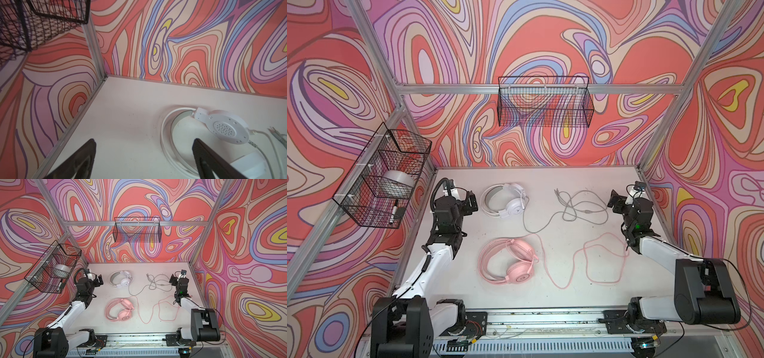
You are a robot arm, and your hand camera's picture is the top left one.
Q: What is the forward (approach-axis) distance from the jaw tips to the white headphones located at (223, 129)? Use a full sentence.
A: Along where the gripper points, the separation between its tips and the white headphones located at (223, 129) is 14.0 centimeters.
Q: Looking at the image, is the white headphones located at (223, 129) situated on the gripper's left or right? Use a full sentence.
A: Relative to the end effector, the white headphones located at (223, 129) falls on the right.
